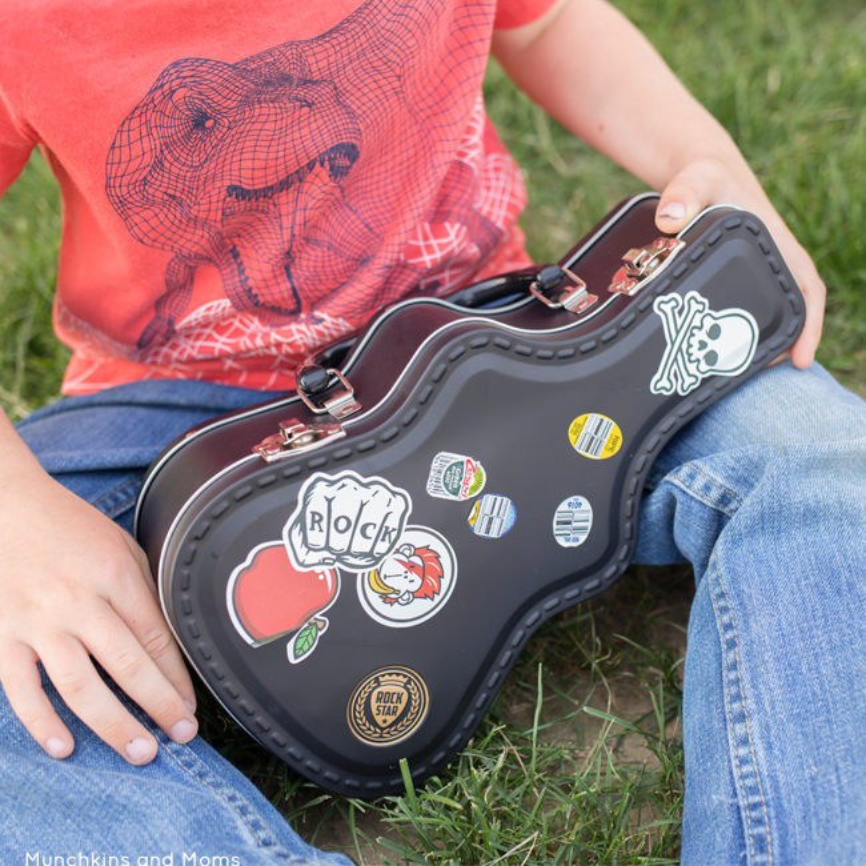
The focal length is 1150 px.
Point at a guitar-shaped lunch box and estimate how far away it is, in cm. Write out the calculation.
Pixel: (450, 488)
Opposite edges: (211, 685), (765, 232)
Apparent size = √((765 − 211)² + (685 − 232)²) = 716 px
Physical size ≈ 31.1 cm
Depth = focal length × physical size ÷ apparent size = 1150 × 31.1 ÷ 716 = 50.0 cm
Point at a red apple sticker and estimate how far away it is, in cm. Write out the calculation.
Pixel: (280, 598)
Opposite edges: (233, 572), (327, 626)
Apparent size = √((327 − 233)² + (626 − 572)²) = 108 px
Physical size ≈ 4.4 cm
Depth = focal length × physical size ÷ apparent size = 1150 × 4.4 ÷ 108 = 46.9 cm
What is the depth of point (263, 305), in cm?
56.7
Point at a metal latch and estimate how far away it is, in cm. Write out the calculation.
Pixel: (297, 438)
Opposite edges: (253, 450), (341, 428)
Apparent size = √((341 − 253)² + (450 − 428)²) = 91 px
Physical size ≈ 3.8 cm
Depth = focal length × physical size ÷ apparent size = 1150 × 3.8 ÷ 91 = 48.0 cm
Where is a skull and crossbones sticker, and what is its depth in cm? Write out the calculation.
Pixel: (701, 343)
Opposite edges: (650, 381), (753, 317)
Apparent size = √((753 − 650)² + (381 − 317)²) = 121 px
Physical size ≈ 5.7 cm
Depth = focal length × physical size ÷ apparent size = 1150 × 5.7 ÷ 121 = 54.2 cm
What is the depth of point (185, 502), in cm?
47.6
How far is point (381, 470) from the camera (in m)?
0.485
